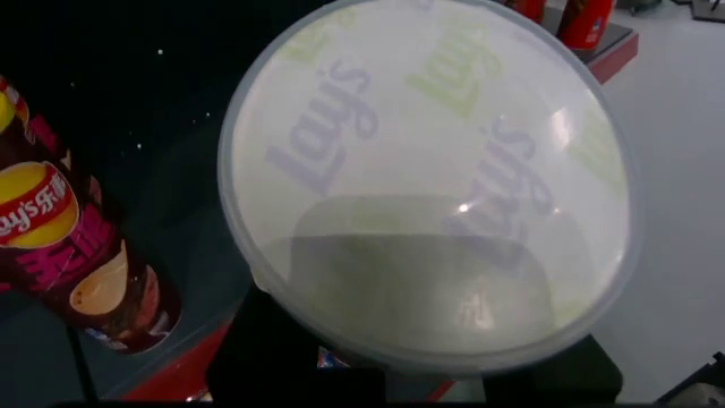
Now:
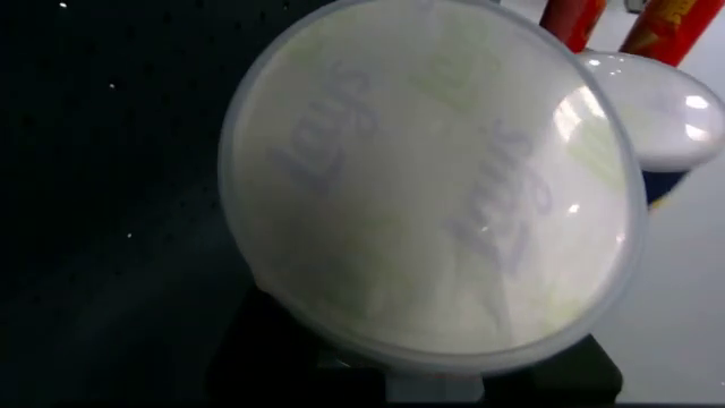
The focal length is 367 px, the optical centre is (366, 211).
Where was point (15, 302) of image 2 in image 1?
[144, 115]
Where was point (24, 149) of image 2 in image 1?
[162, 16]
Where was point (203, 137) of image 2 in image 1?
[256, 36]
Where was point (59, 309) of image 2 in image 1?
[164, 129]
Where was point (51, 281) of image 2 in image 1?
[163, 109]
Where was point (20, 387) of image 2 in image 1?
[143, 165]
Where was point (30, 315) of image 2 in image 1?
[150, 127]
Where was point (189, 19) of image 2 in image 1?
out of view
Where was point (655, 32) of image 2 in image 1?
out of view
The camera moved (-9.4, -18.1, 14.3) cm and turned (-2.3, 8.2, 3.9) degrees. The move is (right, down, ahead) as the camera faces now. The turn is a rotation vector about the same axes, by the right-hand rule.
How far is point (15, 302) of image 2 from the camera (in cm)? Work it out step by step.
Same point in image 1: (144, 115)
Lens distortion: small
Without the rotation = (144, 115) rotated by (2.3, -8.2, -3.9) degrees = (54, 107)
Parallax in y = 107 - 302 = -195 px
Pixels from centre = 107 - 211 = -104 px
Depth = (focal length * move down - pixels from centre * move ahead) / parallax = (367 * (-18.1) - (-104) * 14.3) / (-195) = (-6642.7 - (-1487.2)) / (-195) = -5155.5 / (-195) = 26.4 cm
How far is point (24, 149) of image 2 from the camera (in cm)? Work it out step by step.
Same point in image 1: (162, 16)
Lens distortion: small
Without the rotation = (162, 16) rotated by (2.3, -8.2, -3.9) degrees = (65, -7)
Parallax in y = -7 - 149 = -156 px
Pixels from centre = -7 - 211 = -218 px
Depth = (focal length * move down - pixels from centre * move ahead) / parallax = (367 * (-18.1) - (-218) * 14.3) / (-156) = (-6642.7 - (-3117.4)) / (-156) = -3525.3 / (-156) = 22.6 cm
